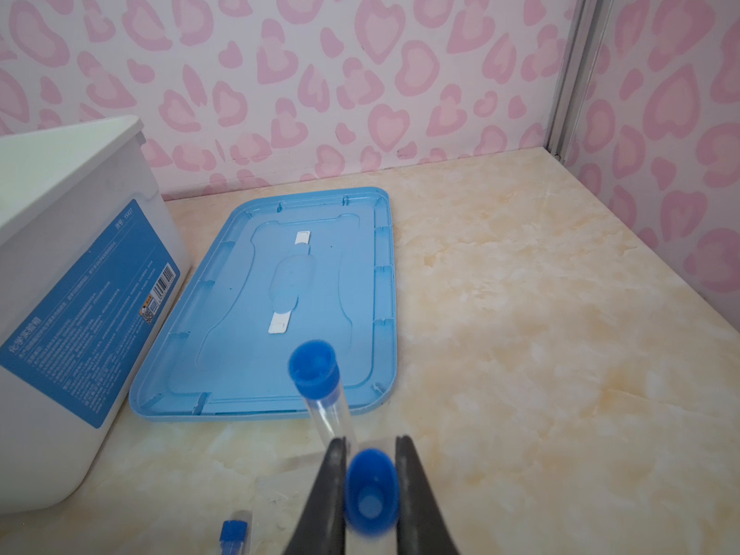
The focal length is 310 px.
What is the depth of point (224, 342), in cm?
31.9
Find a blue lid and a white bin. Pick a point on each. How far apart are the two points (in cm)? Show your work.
Blue lid: pixel (292, 282), depth ≈ 36.8 cm
White bin: pixel (57, 249), depth ≈ 23.4 cm
Offset across the image ≈ 14.7 cm
Depth offset = 36.8 − 23.4 = 13.4 cm
Total distance = √(offset across the image² + depth offset²) = √(14.7² + 13.4²) = 19.9 cm
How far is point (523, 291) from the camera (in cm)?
32.4
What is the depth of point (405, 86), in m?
0.51
